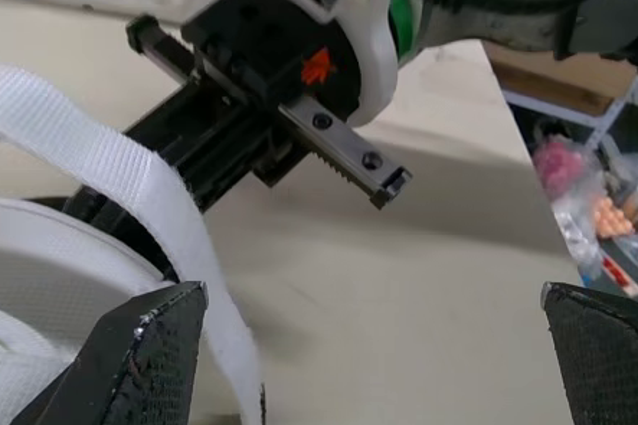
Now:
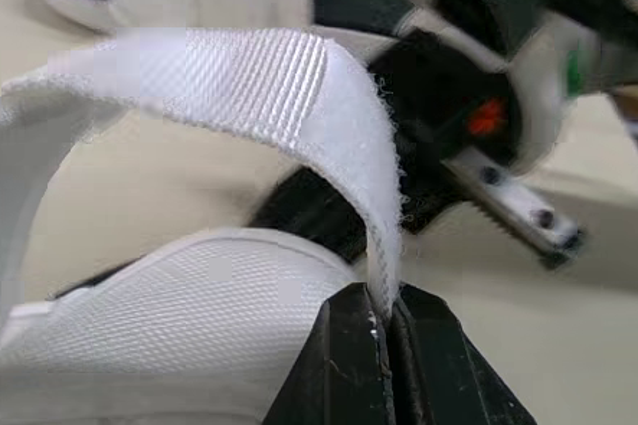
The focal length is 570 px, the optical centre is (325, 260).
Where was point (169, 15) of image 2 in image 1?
out of view
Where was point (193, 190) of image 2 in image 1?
hidden
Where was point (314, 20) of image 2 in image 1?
out of view
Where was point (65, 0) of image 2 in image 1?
out of view
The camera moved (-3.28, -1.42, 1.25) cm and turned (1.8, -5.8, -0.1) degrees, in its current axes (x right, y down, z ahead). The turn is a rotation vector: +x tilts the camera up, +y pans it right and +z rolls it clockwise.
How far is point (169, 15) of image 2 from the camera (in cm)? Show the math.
Same point in image 1: out of view, so can't triangulate
Depth by eye ≈ 29.5 cm
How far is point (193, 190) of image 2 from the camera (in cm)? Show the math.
Same point in image 1: hidden, so can't triangulate
Depth by eye ≈ 23.2 cm
